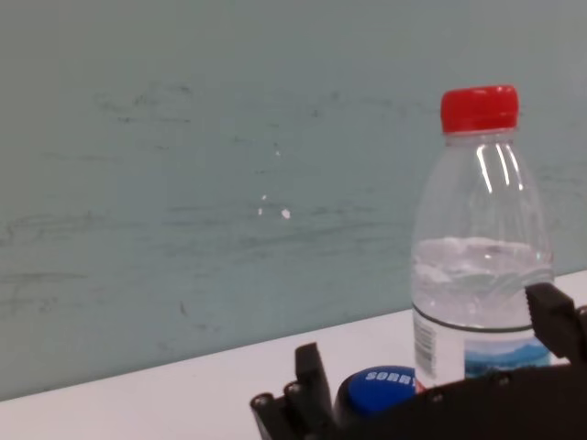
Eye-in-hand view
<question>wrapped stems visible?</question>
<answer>nope</answer>
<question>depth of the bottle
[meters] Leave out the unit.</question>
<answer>0.237</answer>
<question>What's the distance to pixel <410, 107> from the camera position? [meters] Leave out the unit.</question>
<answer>0.563</answer>
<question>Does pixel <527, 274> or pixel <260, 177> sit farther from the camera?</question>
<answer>pixel <260, 177></answer>
